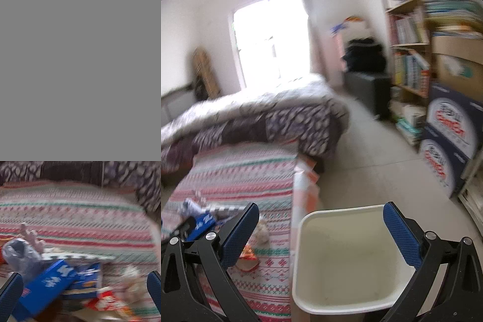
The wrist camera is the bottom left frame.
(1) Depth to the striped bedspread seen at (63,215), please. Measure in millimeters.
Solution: approx. 446 millimeters
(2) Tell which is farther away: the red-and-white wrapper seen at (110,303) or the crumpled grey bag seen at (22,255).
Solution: the crumpled grey bag
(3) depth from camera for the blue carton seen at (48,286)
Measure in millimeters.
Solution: approx. 213 millimeters
